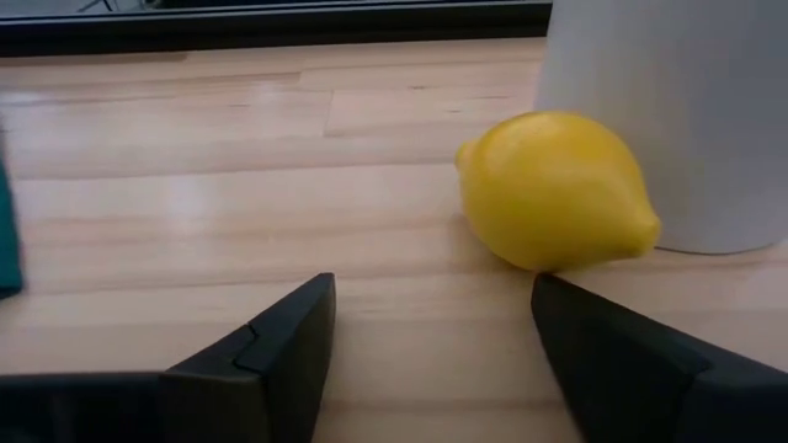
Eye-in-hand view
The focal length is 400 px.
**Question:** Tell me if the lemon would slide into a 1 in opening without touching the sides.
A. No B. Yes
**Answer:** A

